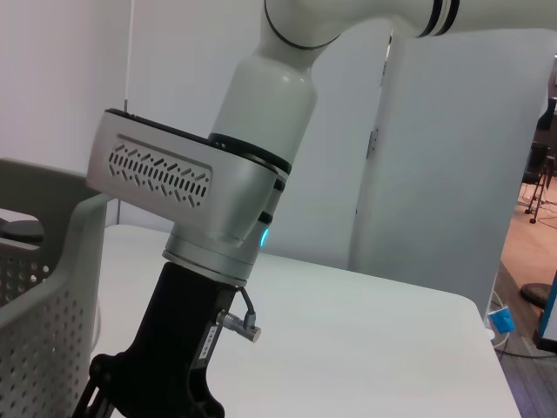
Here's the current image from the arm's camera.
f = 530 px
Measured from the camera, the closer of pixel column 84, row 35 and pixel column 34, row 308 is pixel column 34, row 308.
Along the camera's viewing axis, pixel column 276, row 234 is 0.852 m out.
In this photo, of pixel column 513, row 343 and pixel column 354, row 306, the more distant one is pixel column 513, row 343.
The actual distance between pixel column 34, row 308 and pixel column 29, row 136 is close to 0.431 m.
